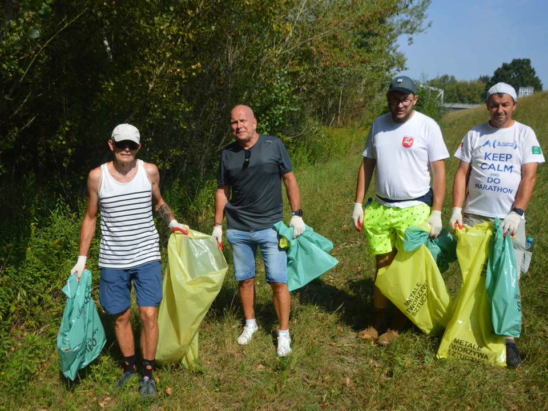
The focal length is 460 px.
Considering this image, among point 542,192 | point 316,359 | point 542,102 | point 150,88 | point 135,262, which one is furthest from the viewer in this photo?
point 542,102

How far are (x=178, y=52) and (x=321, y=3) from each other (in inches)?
244

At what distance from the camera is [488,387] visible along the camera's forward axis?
9.96 feet

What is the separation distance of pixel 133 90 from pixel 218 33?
4.89 ft

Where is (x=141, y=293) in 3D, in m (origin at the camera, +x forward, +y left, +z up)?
(3.01, 0.87, -0.58)

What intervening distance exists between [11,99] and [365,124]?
632 inches

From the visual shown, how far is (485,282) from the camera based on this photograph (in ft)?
10.6

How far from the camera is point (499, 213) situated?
332 centimetres

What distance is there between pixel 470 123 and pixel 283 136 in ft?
22.1

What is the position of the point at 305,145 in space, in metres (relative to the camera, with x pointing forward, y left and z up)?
(12.02, -0.81, 1.56)

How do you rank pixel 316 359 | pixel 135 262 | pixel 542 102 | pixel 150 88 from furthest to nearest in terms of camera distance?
pixel 542 102 > pixel 150 88 > pixel 316 359 > pixel 135 262

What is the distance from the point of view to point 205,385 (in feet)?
10.6

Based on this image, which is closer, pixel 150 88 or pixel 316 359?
pixel 316 359

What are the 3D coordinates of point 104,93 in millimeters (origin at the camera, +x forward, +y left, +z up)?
(4616, 1717, 1132)

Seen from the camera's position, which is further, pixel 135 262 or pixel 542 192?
pixel 542 192

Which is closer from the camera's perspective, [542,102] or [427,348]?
[427,348]

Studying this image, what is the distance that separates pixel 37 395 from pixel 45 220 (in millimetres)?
1850

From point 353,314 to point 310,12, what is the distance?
25.5 feet

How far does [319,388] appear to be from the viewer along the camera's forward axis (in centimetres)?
322

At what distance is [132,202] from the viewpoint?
116 inches

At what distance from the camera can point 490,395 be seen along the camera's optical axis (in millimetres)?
2976

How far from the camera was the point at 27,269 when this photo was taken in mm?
3839

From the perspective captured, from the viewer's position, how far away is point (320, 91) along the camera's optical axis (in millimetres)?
14031
